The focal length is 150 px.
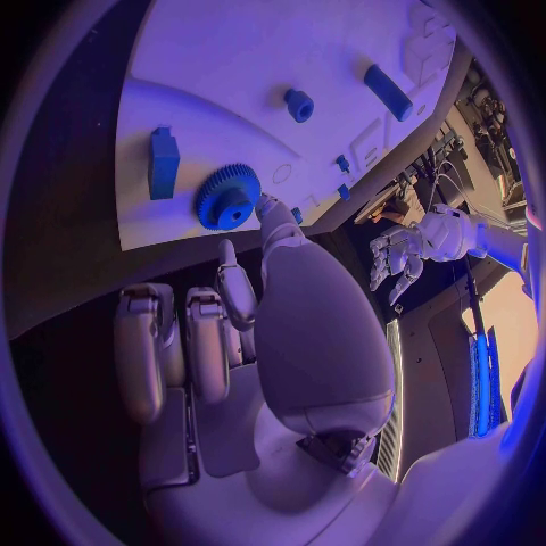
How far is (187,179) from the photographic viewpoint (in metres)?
0.092

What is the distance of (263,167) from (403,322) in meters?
2.744

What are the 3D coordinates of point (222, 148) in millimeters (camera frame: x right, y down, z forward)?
(-31, -67, 88)

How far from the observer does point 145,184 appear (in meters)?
0.073

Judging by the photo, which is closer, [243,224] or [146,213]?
[146,213]

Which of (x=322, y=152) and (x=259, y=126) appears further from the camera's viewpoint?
(x=322, y=152)

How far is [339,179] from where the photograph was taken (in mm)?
235

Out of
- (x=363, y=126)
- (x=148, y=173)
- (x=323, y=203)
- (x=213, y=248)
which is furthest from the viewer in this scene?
(x=323, y=203)

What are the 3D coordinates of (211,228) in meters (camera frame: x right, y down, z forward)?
(-0.052, -0.032, 0.130)

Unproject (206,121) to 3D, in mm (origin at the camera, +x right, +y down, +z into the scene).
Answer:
(-35, -68, 66)

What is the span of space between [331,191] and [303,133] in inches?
7.74

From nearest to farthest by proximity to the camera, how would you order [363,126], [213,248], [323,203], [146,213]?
[146,213], [363,126], [213,248], [323,203]

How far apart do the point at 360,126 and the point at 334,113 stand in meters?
0.074

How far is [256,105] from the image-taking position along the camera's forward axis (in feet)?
0.210

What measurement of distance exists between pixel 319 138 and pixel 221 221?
10.6cm

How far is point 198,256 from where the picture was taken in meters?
0.211

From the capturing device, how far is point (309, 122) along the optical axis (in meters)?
0.092

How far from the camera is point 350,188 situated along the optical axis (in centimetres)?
31.4

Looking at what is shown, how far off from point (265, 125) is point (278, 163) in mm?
55

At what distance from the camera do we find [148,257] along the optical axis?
136 mm

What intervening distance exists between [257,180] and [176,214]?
0.238 feet

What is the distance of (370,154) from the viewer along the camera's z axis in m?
0.189

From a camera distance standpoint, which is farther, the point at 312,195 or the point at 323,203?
the point at 323,203
